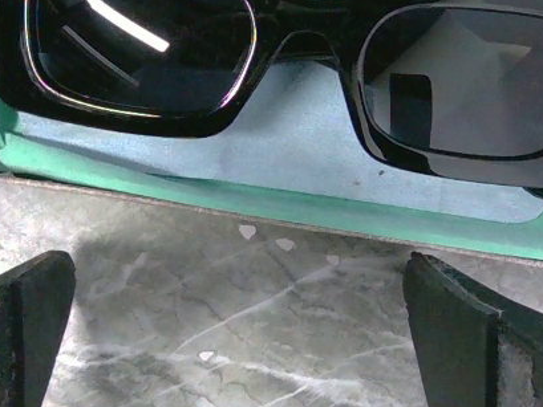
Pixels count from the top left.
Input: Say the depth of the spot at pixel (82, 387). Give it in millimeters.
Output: Approx. 156 mm.
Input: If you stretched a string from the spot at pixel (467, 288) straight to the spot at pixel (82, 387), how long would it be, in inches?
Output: Approx. 4 in.
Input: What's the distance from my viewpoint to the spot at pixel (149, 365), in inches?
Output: Approx. 6 in.
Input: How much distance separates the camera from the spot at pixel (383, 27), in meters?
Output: Approx. 0.13 m.
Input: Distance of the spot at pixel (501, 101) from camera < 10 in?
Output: Yes.
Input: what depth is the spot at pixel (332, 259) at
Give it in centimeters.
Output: Approx. 15 cm.
